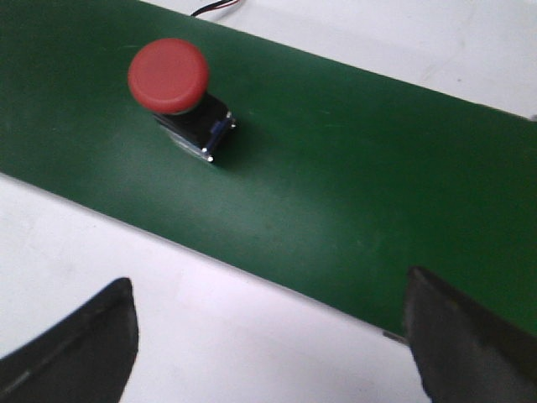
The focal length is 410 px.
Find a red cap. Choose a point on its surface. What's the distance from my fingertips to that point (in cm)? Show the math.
Where the fingertips would meet: at (276, 305), depth ~ 11.7 cm
Red cap: at (169, 70), depth ~ 18.9 cm
Forward = object depth - fingertip depth = 18.9 - 11.7 = 7.2 cm
Right of the fingertips ~ -4.7 cm
Down from the fingertips ~ -8.7 cm
Distance = sqrt(forward**2 + right**2 + down**2) = sqrt(7.2**2 + (-4.7)**2 + (-8.7)**2) = 12.2 cm
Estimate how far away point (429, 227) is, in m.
0.243
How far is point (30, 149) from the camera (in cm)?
26.9
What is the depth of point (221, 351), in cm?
29.8
